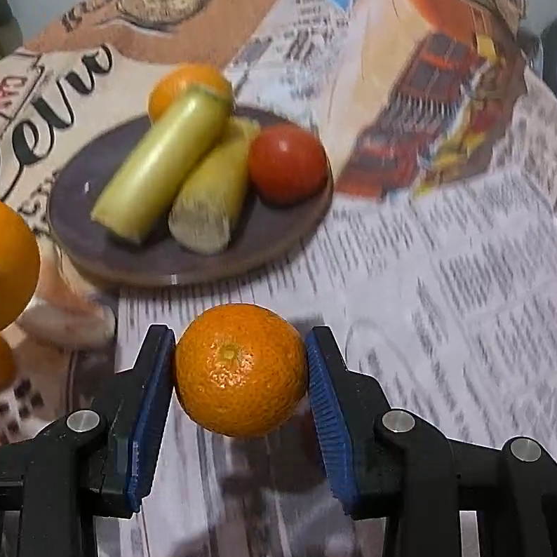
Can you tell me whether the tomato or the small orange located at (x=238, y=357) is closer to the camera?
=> small orange
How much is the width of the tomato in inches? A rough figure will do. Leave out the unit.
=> 2
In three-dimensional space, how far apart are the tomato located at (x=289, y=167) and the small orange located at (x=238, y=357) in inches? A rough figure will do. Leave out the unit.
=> 7
